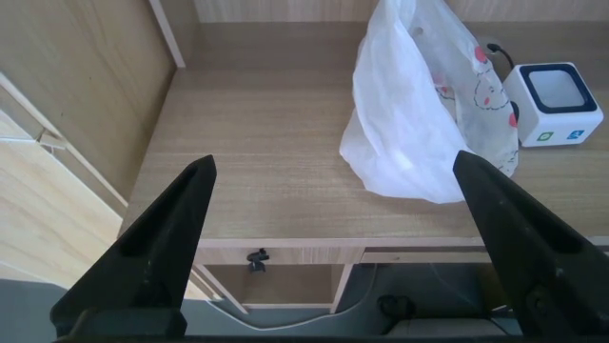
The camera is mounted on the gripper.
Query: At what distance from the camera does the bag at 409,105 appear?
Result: 14.4in.
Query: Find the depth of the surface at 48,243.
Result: Around 24.4in.
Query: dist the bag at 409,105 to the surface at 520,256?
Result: Straight line: 11.8in.
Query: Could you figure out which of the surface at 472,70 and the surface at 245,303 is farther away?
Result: The farther one is the surface at 245,303.
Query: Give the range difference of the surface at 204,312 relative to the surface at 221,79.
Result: I'd say 18.1in.
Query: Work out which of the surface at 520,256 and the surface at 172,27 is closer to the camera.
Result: Closer: the surface at 520,256
